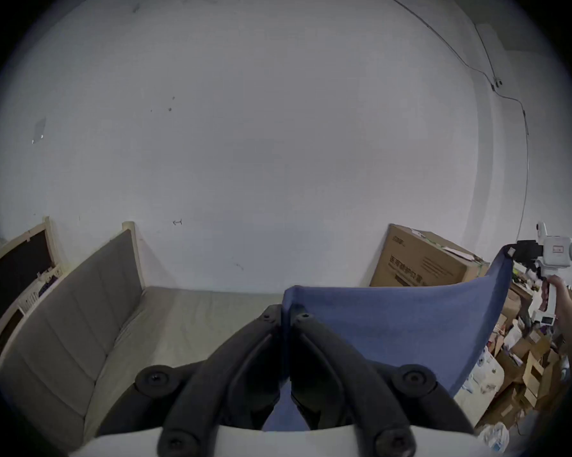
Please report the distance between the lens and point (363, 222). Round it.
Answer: 1.03 metres
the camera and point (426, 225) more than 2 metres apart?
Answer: no
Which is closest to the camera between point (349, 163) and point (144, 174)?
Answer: point (144, 174)
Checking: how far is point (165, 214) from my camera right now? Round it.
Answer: 0.77 metres
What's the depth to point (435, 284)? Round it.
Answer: 0.68 metres
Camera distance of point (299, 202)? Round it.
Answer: 0.91 metres
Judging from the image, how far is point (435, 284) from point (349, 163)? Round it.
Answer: 0.78 metres
